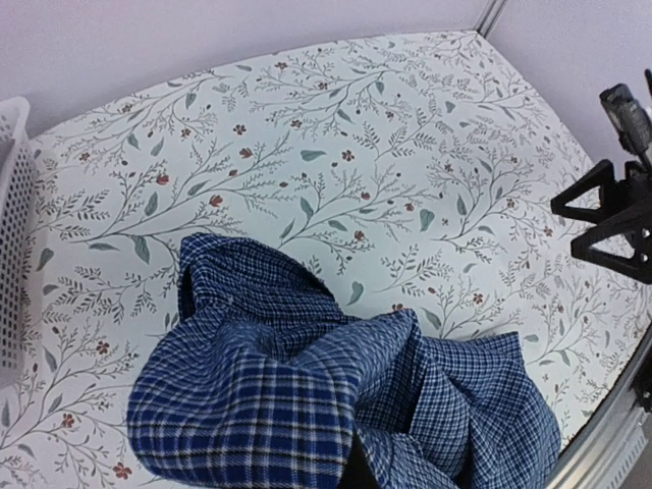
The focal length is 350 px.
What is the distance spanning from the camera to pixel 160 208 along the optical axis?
0.36 m

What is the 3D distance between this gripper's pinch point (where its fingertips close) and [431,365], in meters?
0.16

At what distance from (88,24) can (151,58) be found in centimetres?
11.2

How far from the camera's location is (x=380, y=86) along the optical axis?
0.50m

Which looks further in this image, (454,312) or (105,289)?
(454,312)

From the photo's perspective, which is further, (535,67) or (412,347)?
(535,67)

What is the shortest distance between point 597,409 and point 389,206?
0.41m

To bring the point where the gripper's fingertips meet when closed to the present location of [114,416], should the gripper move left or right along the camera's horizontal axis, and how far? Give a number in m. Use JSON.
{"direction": "left", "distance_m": 0.203}

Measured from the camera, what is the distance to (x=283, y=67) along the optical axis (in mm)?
481

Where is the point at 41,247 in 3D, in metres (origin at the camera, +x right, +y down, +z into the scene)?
(-0.331, 0.008, 0.317)

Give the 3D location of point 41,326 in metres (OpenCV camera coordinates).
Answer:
(-0.305, 0.094, 0.284)

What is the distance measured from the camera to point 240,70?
1.529ft

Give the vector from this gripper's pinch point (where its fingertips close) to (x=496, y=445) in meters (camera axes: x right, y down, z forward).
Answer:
(0.146, 0.122, 0.139)

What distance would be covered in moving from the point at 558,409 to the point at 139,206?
565 millimetres

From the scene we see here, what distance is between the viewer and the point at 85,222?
1.112 ft

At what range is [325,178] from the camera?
40.8 cm

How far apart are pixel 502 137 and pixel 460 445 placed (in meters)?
0.47

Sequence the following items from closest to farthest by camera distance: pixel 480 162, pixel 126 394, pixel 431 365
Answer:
pixel 431 365 → pixel 126 394 → pixel 480 162

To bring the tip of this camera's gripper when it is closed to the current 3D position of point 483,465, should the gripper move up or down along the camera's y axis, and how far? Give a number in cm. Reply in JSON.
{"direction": "down", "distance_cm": 13.0}

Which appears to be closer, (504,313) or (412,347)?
(412,347)

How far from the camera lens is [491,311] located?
371 millimetres

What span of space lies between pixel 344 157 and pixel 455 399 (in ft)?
1.01

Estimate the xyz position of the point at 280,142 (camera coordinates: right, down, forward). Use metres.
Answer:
(-0.053, -0.123, 0.422)

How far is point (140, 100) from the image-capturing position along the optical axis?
419 mm

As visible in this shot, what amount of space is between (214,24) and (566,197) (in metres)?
0.49

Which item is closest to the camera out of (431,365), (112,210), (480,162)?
(431,365)

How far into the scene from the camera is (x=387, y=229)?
15.51 inches
